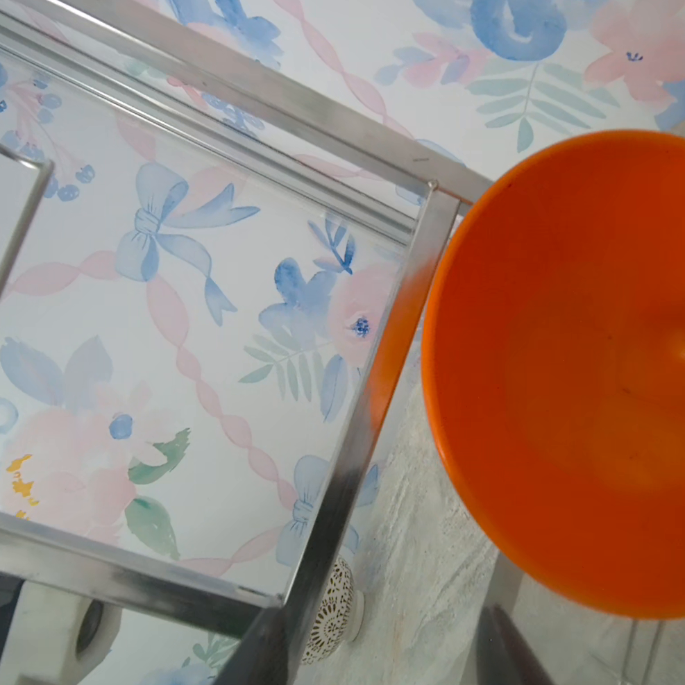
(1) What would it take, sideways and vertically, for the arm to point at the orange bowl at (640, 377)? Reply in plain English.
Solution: Needs 3.1 in right and 0.9 in up to point at the orange bowl.
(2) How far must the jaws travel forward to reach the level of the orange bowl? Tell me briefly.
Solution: 2.4 in in the pointing direction.
